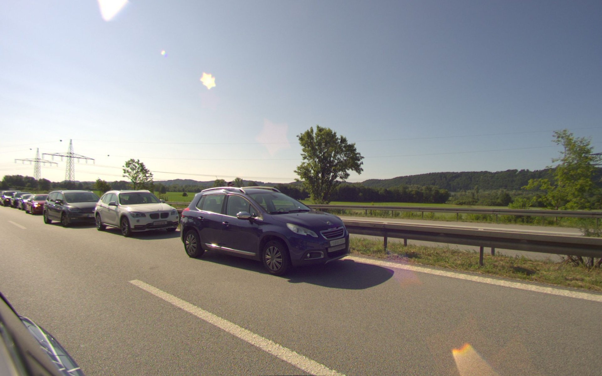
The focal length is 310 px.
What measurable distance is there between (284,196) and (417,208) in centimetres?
1492

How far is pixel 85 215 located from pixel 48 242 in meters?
4.52

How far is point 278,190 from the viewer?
23.5ft

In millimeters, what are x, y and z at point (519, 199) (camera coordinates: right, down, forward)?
(13563, 762, 19009)

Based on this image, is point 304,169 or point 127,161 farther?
point 127,161

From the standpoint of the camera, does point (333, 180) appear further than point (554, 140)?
Yes

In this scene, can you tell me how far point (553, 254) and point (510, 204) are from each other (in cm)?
1504

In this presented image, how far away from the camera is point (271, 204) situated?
7.43m

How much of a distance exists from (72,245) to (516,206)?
22.1 metres

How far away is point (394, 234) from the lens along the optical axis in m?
6.74

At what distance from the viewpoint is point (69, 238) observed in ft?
34.1

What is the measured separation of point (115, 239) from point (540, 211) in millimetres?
18786

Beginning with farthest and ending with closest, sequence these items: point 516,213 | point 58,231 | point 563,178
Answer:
point 563,178, point 516,213, point 58,231

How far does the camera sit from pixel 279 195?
23.6 ft

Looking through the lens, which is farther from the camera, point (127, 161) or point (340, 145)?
point (127, 161)

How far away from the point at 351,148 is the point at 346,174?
3.59m

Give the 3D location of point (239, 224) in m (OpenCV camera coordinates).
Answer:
(-1.07, 0.69, 5.91)

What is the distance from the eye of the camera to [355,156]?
96.5ft

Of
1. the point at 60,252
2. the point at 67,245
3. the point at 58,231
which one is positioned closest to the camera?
the point at 60,252

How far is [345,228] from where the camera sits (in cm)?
587

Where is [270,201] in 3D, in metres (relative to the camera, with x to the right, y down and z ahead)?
(-0.54, 0.29, 6.58)

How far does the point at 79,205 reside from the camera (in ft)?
46.6

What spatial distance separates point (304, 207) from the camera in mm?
6648
